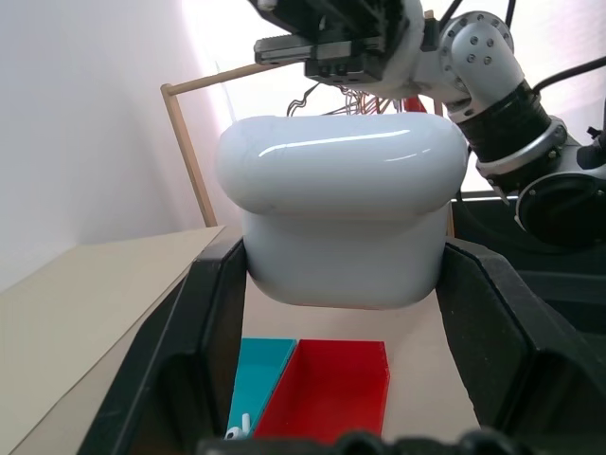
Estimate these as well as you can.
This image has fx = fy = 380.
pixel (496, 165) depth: 0.30 m
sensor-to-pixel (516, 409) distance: 0.06 m
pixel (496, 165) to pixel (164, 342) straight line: 0.30 m
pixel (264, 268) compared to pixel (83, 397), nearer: pixel (264, 268)
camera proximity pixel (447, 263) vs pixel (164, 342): pixel (164, 342)
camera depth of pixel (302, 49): 0.20 m
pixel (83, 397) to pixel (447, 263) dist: 0.40 m
